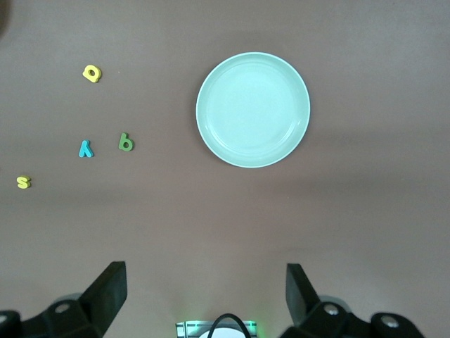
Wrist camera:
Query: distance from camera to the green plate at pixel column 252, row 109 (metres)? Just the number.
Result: 0.491
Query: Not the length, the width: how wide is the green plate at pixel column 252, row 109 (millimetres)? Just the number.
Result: 199
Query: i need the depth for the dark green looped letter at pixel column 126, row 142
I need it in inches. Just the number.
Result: 20.3
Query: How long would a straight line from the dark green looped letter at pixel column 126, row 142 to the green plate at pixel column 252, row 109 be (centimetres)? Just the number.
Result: 24.4
